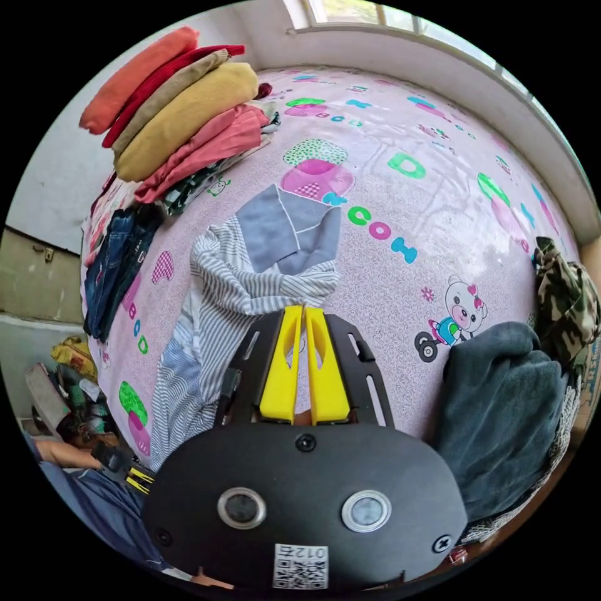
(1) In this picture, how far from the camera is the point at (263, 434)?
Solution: roughly 0.046 meters
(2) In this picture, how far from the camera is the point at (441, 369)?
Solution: roughly 0.231 meters
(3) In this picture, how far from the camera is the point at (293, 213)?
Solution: roughly 0.312 meters
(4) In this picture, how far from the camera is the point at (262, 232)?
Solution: roughly 0.311 meters
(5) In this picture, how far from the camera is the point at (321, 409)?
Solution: roughly 0.060 meters
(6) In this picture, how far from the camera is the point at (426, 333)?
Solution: roughly 0.246 meters
